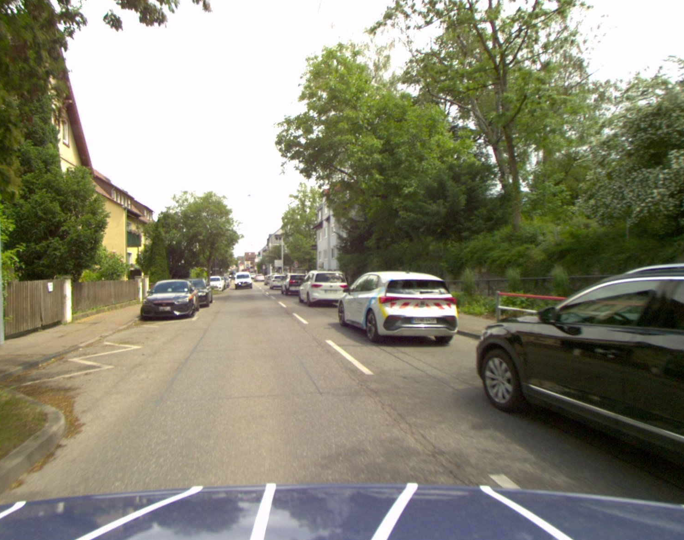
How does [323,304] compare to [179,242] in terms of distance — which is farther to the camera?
[179,242]

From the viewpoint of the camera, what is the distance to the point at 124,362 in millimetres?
7637

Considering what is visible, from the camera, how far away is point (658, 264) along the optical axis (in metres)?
12.0

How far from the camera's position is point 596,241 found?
45.7ft

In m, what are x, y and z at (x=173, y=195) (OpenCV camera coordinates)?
(-13.48, -5.97, 31.52)

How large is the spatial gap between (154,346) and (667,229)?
531 inches

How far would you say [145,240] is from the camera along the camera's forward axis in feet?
134

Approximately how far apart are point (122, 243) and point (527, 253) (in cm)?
2554

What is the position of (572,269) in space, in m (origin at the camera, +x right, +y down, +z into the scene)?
(7.02, 0.00, 14.52)

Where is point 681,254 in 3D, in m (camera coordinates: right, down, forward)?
(7.86, -0.36, 11.42)

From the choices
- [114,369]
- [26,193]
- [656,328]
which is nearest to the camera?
[656,328]

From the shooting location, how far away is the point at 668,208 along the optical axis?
10.7m

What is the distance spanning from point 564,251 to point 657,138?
3782 millimetres

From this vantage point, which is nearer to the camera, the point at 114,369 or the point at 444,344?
the point at 114,369

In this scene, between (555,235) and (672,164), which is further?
(555,235)

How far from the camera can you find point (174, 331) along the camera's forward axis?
1176cm

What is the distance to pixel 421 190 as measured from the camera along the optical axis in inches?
886

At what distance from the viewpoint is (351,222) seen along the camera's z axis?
3302 centimetres

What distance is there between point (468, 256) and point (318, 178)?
486 inches

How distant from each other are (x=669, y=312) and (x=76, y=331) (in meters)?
13.1

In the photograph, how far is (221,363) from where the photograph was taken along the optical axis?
7463 millimetres

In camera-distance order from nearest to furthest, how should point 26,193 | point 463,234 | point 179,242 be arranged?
point 26,193 → point 463,234 → point 179,242

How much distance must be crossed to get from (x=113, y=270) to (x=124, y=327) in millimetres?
9509
